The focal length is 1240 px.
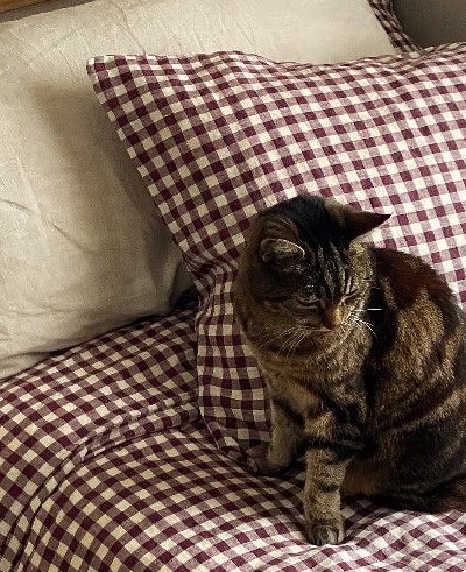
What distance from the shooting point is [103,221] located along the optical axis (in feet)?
5.25

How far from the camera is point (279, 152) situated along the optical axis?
4.97ft

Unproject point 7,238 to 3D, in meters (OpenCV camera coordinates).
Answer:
(-0.28, -0.06, 1.53)

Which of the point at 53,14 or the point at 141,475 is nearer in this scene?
the point at 141,475

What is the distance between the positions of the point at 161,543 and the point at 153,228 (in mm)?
485

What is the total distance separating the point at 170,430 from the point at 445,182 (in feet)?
1.54

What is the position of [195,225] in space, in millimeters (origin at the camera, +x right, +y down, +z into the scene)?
(-47, -75, 1542)

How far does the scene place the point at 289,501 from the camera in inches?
55.8

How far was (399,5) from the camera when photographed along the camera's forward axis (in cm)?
235

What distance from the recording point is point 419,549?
52.9 inches

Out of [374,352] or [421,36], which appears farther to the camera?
[421,36]

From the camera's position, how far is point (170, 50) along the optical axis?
5.59ft

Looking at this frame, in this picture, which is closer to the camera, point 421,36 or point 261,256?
point 261,256

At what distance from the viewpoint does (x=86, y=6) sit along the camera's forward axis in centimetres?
172

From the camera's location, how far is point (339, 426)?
1.38m

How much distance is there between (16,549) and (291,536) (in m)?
0.32

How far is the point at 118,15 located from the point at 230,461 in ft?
2.11

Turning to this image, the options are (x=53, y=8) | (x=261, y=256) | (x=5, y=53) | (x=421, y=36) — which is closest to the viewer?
(x=261, y=256)

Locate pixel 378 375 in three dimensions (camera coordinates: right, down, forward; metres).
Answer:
(0.16, 0.10, 1.39)

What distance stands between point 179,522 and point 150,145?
484 mm

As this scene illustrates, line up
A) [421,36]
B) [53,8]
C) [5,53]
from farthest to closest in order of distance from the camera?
[421,36]
[53,8]
[5,53]

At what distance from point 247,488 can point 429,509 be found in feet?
0.69

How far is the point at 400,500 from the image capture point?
55.8 inches
